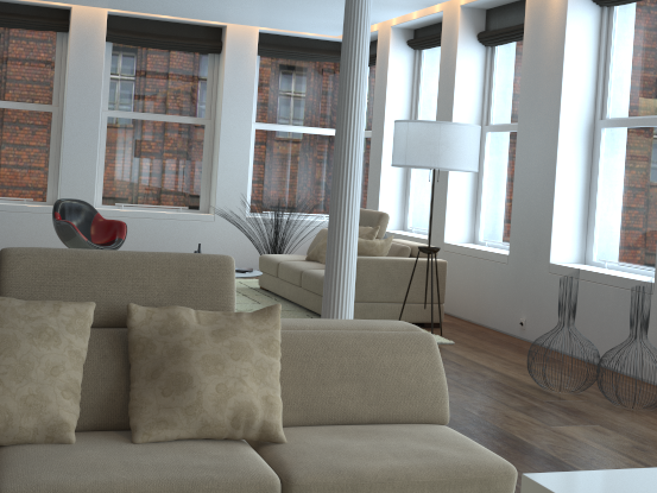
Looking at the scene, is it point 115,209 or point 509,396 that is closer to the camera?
point 509,396

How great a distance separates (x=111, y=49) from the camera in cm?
1280

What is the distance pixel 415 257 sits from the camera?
30.2ft

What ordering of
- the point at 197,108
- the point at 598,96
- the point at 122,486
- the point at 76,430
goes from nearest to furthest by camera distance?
the point at 122,486
the point at 76,430
the point at 598,96
the point at 197,108

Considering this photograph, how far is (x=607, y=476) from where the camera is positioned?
398cm

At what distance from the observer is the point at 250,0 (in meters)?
10.8

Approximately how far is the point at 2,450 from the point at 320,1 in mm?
8003

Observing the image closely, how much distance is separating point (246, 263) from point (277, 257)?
242 cm

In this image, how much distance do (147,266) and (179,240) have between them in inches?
366

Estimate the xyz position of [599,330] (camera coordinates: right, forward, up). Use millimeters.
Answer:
(1982, 7649, -618)

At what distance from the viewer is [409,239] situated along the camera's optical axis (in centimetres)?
1112

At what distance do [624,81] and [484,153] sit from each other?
2340 millimetres

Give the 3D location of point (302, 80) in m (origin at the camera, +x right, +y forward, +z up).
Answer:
(-0.34, 13.57, 2.15)

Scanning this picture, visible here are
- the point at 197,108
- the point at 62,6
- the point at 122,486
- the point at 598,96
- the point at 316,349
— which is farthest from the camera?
the point at 197,108

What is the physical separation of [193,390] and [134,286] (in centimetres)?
47

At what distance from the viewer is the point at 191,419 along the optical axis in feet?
11.0

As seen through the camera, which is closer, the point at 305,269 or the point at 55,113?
the point at 305,269

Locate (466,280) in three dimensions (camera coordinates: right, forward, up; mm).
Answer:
(1285, 9786, -320)

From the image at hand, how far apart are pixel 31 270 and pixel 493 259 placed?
6.23 m

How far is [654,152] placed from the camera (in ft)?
25.0

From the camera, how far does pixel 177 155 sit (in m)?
13.1

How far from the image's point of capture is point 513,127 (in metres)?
9.68
